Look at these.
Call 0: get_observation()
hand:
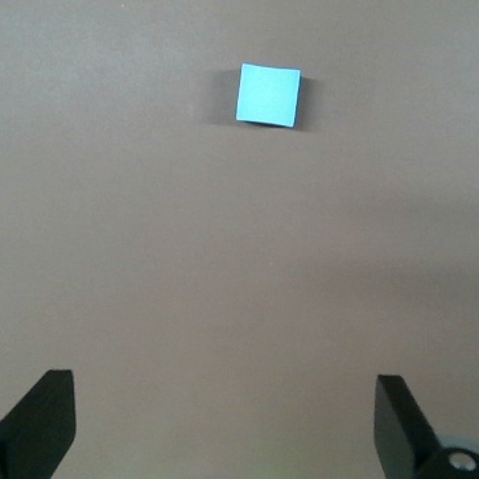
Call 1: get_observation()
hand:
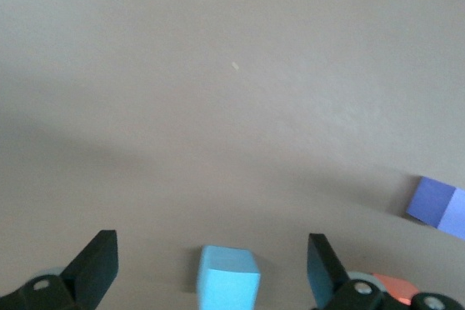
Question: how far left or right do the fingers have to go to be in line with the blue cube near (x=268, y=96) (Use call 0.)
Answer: 0.021 m to the right

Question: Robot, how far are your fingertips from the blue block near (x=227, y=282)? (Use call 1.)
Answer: around 0.225 m

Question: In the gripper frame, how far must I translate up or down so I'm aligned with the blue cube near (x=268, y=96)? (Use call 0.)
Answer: 0.148 m up

